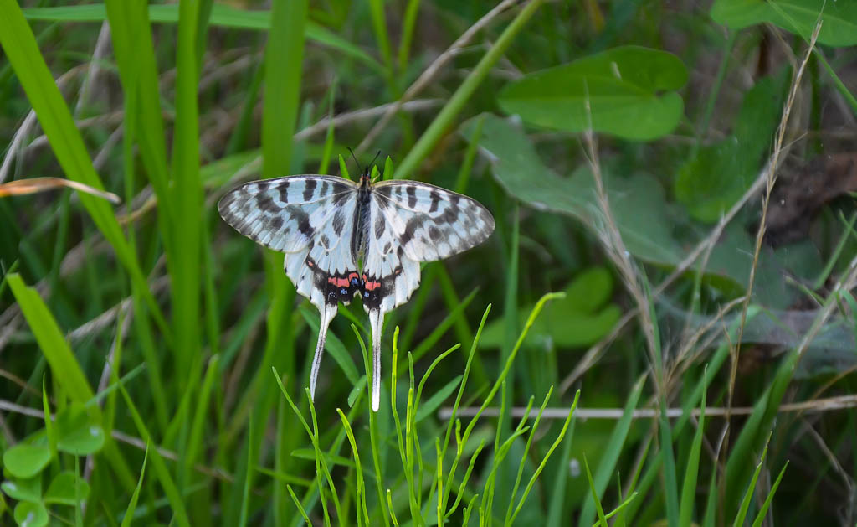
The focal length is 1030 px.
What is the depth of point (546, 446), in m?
0.261
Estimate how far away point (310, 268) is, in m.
0.203
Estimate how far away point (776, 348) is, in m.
0.253
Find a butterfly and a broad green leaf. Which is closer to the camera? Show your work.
Butterfly: pixel (356, 241), depth ≈ 20.8 cm
Broad green leaf: pixel (581, 192), depth ≈ 28.0 cm
Comparison: 20.8 < 28.0
Closer: butterfly
